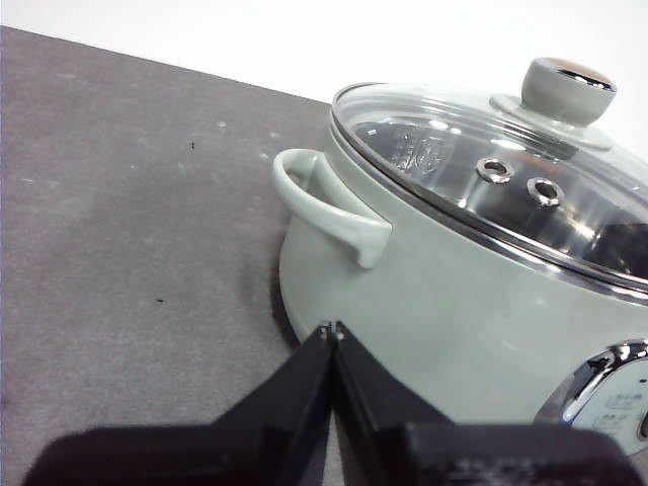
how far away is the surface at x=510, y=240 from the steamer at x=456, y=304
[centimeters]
3.6 cm
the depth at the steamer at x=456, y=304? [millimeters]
200 mm
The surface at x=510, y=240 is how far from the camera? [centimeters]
18.4 cm
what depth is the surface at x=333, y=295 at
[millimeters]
245 mm
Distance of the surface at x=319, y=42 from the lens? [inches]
28.0 in
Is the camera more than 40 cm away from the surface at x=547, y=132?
No
